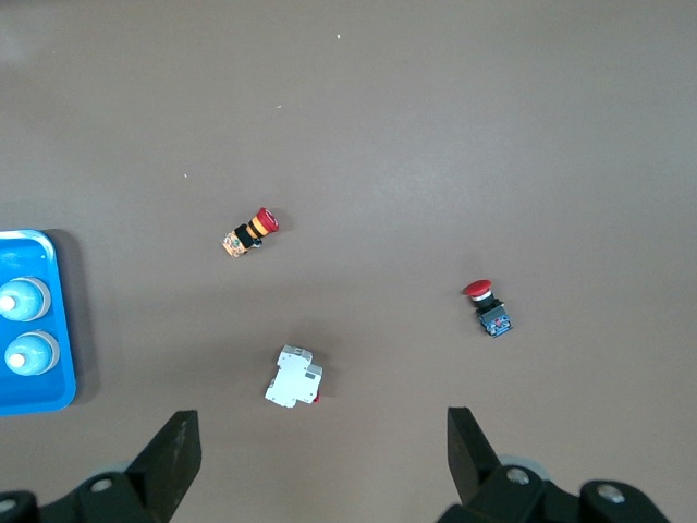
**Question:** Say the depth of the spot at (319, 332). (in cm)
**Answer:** 62.7

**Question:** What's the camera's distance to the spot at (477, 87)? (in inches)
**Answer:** 23.3

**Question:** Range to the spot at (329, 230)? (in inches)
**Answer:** 24.1

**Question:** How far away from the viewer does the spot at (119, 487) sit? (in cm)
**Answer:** 10.3

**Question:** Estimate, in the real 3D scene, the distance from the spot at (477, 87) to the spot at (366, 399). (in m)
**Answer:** 0.482

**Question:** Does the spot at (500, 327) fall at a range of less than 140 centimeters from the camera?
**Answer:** Yep.

